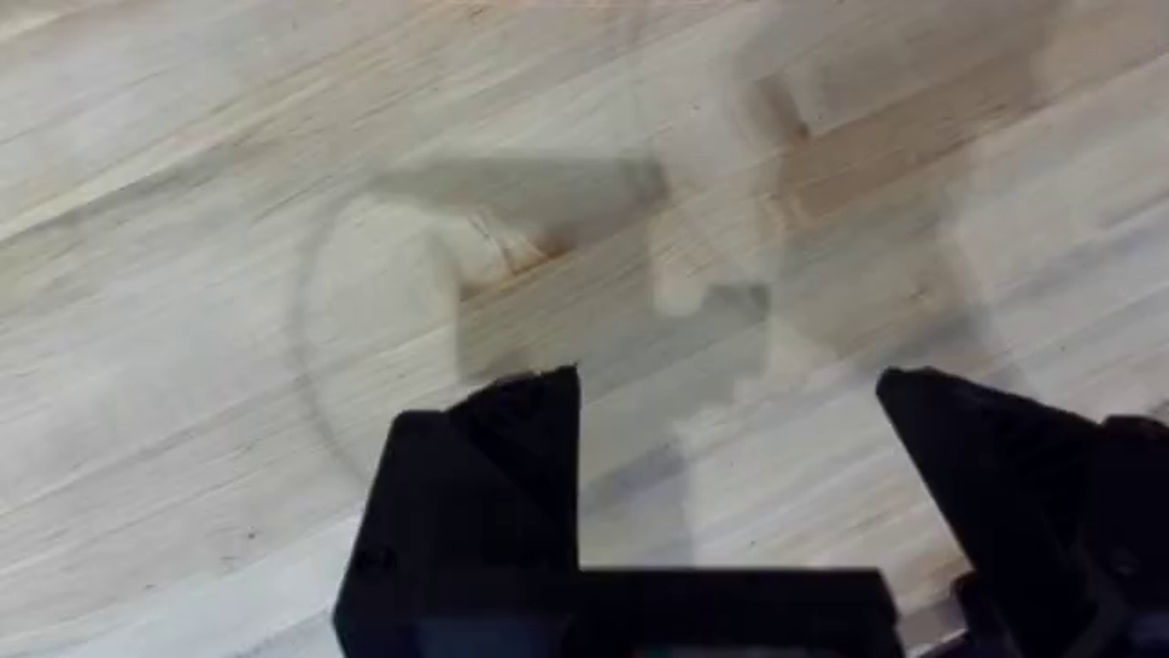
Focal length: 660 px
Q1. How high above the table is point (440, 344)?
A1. Its height is 0.0 cm.

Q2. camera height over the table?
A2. The camera is at 40.8 cm.

